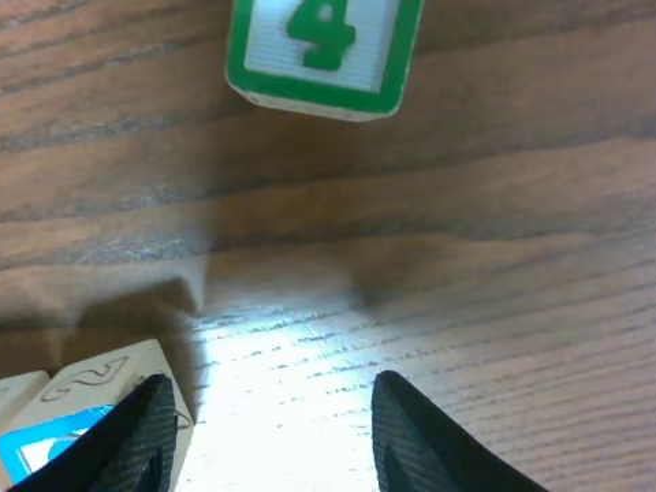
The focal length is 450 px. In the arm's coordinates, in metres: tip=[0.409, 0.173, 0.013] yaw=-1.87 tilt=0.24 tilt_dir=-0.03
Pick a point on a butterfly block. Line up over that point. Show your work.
Butterfly block: at (90, 384)
Where the gripper would land: (273, 359)
Error right in the picture ~ -0.042 m
Error up in the picture ~ 0.001 m
Picture right, in the arm's axes = (cos(yaw), sin(yaw)) = (cos(-1.87), sin(-1.87)) = (-0.295, -0.956)
Picture up, in the arm's axes = (-sin(yaw), cos(yaw)) = (0.956, -0.295)
Move = error right * picture right + error up * picture up = -0.042 * (-0.295, -0.956) + 0.001 * (0.956, -0.295) = (0.013, 0.040) m
New position = tip + move = (0.409, 0.173) + (0.013, 0.040) = (0.422, 0.213) m
Distance to move = sqrt(0.013**2 + 0.040**2) = 0.042 m
Lined up to begin with (within 0.02 m)? 0.042 >= 0.02, so no
